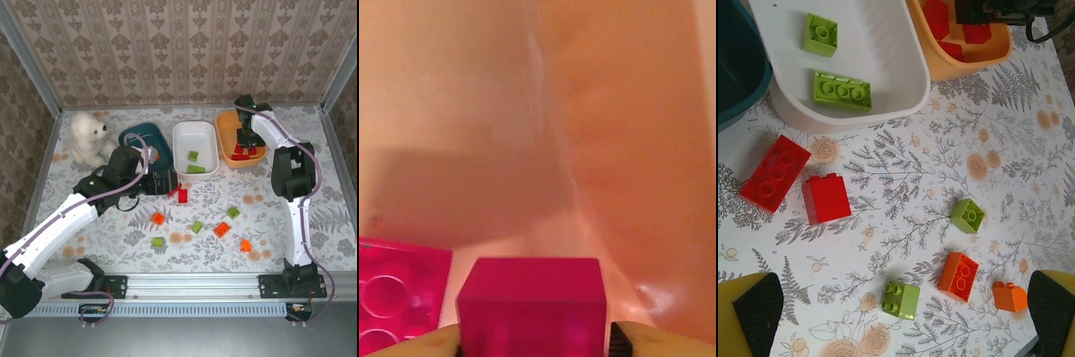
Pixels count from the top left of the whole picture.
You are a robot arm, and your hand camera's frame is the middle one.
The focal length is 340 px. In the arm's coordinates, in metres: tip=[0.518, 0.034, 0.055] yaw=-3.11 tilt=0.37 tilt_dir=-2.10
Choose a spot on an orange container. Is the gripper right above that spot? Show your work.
Orange container: pixel (625, 130)
Where the gripper would land: (544, 338)
Gap right in the picture: about 0.023 m
Gap up in the picture: about 0.056 m
Picture right, in the arm's axes = (cos(yaw), sin(yaw)) = (cos(-3.11), sin(-3.11)) = (-1.000, -0.032)
Picture up, in the arm's axes = (-sin(yaw), cos(yaw)) = (0.032, -1.000)
Move = gap right * picture right + gap up * picture up = 0.023 * (-1.000, -0.032) + 0.056 * (0.032, -1.000) = (-0.021, -0.057) m
New position = tip + move = (0.518, 0.034) + (-0.021, -0.057) = (0.497, -0.023) m
Length of the move = sqrt((-0.021)^2 + (-0.057)^2) = 0.061 m
Lined up (within 0.02 m)? 0.061 >= 0.02, so no
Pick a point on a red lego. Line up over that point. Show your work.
Red lego: pixel (530, 296)
Where the gripper would land: (544, 338)
Gap right in the picture: about -0.006 m
Gap up in the picture: about 0.019 m
Picture right, in the arm's axes = (cos(yaw), sin(yaw)) = (cos(-3.11), sin(-3.11)) = (-1.000, -0.032)
Picture up, in the arm's axes = (-sin(yaw), cos(yaw)) = (0.032, -1.000)
Move = gap right * picture right + gap up * picture up = -0.006 * (-1.000, -0.032) + 0.019 * (0.032, -1.000) = (0.007, -0.019) m
New position = tip + move = (0.518, 0.034) + (0.007, -0.019) = (0.525, 0.015) m
Length of the move = sqrt(0.007^2 + (-0.019)^2) = 0.02025 m
Already lined up (within 0.02 m)? 0.02025 >= 0.02, so no
